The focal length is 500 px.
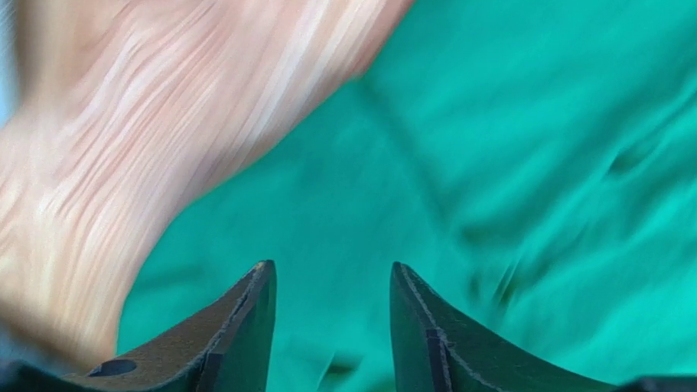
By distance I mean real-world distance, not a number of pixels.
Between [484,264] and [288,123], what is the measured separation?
107 millimetres

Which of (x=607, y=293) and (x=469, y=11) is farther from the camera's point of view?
(x=607, y=293)

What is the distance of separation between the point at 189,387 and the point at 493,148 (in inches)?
6.49

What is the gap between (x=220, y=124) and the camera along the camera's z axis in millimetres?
224

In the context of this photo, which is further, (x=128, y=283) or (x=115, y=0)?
(x=128, y=283)

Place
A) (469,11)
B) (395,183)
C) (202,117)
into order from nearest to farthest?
(469,11)
(395,183)
(202,117)

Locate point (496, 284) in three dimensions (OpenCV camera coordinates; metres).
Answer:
(0.067, 0.040, 0.226)

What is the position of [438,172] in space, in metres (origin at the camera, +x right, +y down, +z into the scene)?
(0.036, -0.009, 0.203)

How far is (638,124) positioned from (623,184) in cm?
2.9

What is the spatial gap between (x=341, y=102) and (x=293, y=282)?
0.081 metres

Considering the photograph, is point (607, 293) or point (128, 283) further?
point (128, 283)

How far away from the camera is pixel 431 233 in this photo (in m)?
0.208

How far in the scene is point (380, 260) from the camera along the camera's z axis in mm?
210

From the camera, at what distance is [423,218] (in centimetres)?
20.6

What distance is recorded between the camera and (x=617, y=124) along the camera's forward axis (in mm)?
191

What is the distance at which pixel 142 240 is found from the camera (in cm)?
25.9

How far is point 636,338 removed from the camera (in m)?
0.241

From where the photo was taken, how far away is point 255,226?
0.214 meters

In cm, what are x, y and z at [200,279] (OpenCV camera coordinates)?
(-7.4, 4.2, 24.5)

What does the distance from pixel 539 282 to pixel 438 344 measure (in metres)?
0.162

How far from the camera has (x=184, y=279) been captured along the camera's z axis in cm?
25.1

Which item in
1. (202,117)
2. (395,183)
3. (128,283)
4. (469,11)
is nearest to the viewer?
(469,11)

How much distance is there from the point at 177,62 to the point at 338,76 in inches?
2.75
